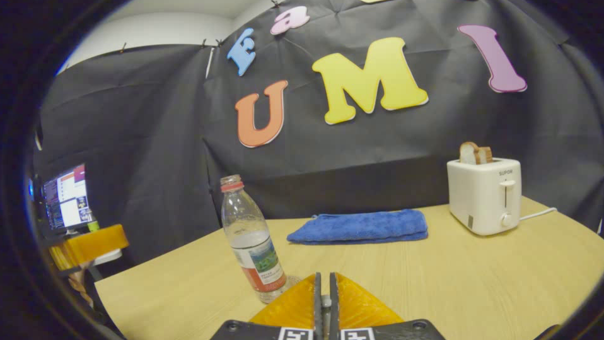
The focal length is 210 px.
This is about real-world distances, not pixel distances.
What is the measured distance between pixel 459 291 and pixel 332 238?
338 mm

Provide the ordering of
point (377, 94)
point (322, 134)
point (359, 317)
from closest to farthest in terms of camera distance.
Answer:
1. point (359, 317)
2. point (377, 94)
3. point (322, 134)

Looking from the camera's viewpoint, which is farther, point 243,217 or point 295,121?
point 295,121

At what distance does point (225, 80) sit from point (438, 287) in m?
1.265

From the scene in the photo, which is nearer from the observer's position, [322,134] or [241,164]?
[322,134]

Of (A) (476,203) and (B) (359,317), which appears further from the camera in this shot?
(A) (476,203)

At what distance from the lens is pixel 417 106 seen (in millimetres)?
580

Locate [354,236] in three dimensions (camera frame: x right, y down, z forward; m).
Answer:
(0.123, 0.178, 0.459)

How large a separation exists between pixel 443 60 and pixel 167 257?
1.215m

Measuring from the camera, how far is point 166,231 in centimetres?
98.6

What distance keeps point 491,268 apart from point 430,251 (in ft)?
0.463

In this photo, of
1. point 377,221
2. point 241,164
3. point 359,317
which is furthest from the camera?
point 241,164

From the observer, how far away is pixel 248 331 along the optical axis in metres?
0.059

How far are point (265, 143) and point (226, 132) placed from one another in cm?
23.5

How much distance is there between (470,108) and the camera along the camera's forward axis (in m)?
0.471

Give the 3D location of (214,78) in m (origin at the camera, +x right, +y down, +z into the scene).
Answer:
(-0.509, -0.611, 1.016)

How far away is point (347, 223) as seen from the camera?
536 millimetres

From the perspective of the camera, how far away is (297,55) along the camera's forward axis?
84.1 centimetres

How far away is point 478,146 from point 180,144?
132.9cm

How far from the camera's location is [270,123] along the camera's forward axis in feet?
2.928

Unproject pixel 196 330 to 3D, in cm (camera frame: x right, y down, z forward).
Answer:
(-17.2, 25.9, 18.5)

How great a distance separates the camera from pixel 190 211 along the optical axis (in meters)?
0.969

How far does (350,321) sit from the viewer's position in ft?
0.228
